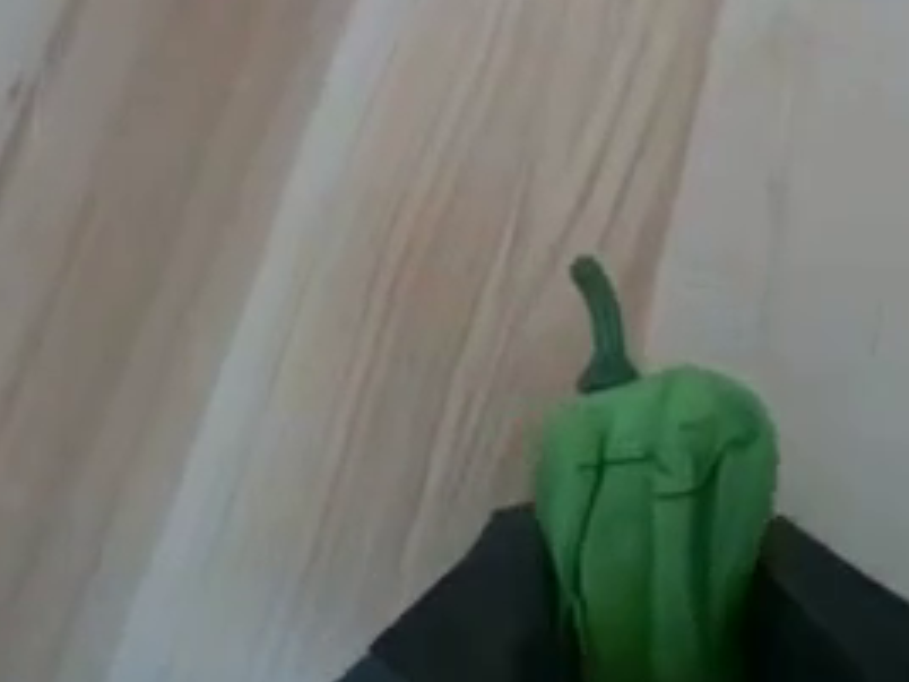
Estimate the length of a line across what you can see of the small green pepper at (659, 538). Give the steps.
Actual size: about 1.9 cm
Endpoints: (544, 530), (761, 546)
Size in pixels = sqrt((761 - 544)^2 + (546 - 530)^2) = 218 px
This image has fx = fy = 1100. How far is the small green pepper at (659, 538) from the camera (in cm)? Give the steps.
Distance from the camera = focal length * actual size / size in pixels = 1100 * 1.9 / 218 = 9.6 cm
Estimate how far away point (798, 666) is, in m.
0.081
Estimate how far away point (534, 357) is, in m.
0.119
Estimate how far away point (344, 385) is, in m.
0.118
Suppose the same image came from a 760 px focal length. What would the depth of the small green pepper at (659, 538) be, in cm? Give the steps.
Distance from the camera = focal length * actual size / size in pixels = 760 * 1.9 / 218 = 6.6 cm
